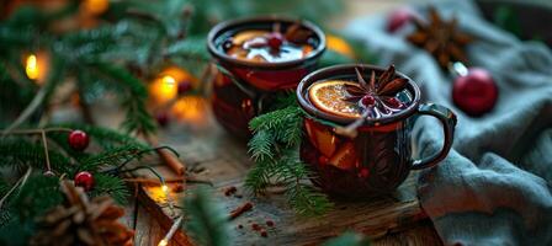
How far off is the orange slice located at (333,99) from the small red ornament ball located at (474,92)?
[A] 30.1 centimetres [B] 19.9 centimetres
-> B
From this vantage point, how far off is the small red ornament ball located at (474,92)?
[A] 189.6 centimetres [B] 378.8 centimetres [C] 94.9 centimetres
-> C
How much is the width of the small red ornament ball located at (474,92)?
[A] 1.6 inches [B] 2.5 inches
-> A
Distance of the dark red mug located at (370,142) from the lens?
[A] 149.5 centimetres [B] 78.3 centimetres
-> B
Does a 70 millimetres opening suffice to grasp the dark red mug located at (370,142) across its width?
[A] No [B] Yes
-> A
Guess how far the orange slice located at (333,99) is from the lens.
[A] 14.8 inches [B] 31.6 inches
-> B
